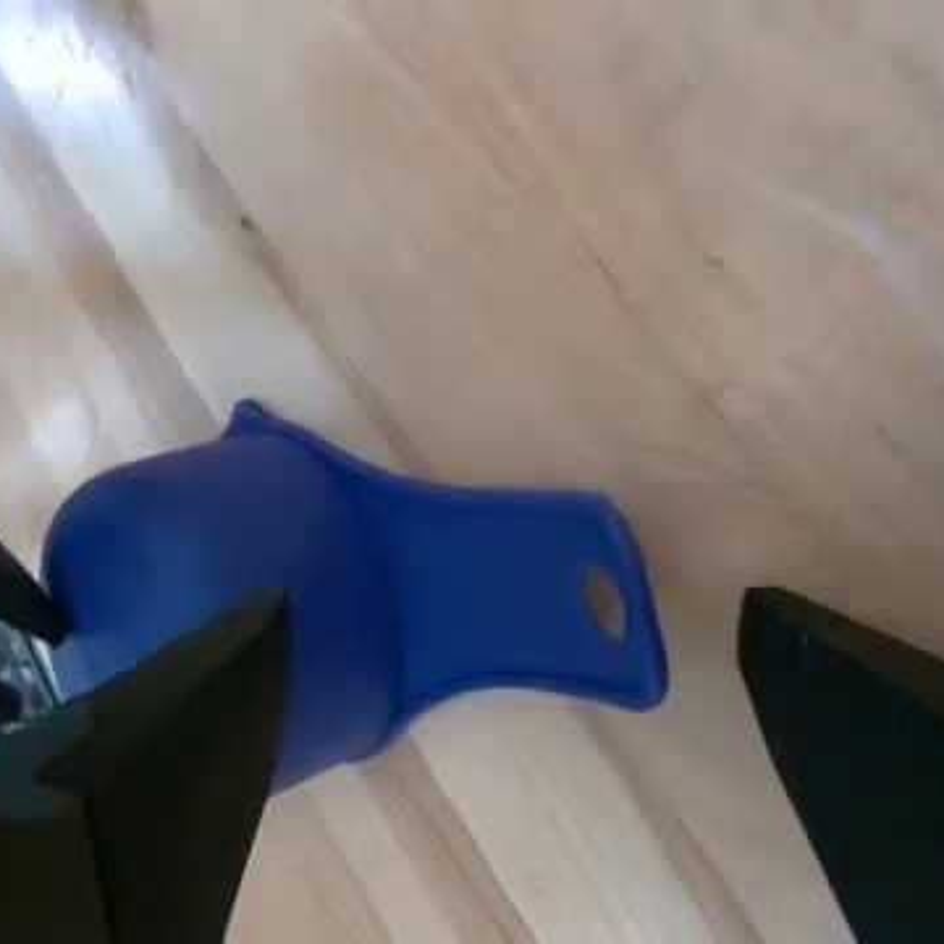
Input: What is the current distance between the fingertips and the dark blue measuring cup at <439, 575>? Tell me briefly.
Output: 2.9cm, roughly.
